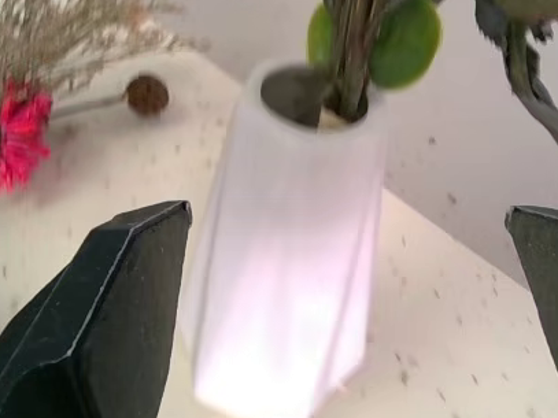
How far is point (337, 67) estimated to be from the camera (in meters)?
0.17

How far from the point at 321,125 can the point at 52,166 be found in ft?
0.65

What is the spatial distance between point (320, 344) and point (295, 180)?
0.232 ft

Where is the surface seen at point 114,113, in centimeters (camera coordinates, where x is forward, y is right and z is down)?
(34.9, -10.5, -6.2)

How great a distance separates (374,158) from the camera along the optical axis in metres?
0.17

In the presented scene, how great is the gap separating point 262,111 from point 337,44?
36 mm

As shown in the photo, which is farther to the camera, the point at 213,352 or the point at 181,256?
the point at 213,352

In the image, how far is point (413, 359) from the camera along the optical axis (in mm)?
270

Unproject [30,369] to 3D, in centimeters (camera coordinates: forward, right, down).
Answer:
(5.9, -2.6, 1.7)

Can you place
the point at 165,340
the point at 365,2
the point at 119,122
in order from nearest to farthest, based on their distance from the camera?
1. the point at 165,340
2. the point at 365,2
3. the point at 119,122

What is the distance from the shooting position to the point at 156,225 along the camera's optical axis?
8.7cm

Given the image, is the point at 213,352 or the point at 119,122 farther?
the point at 119,122

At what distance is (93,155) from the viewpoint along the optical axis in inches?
12.74

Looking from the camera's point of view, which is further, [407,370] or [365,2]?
[407,370]

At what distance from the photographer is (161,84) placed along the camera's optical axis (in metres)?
0.36

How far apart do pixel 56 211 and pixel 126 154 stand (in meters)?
0.06

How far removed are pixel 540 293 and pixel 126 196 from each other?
0.826 feet

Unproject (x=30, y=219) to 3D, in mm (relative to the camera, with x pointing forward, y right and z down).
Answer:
(288, -129, 5)

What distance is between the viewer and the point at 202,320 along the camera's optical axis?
0.20 metres

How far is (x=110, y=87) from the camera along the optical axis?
1.190 ft

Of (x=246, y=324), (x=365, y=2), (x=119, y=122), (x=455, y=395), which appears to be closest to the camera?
(x=365, y=2)

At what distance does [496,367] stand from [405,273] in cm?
6.6

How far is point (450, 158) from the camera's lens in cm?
37.1
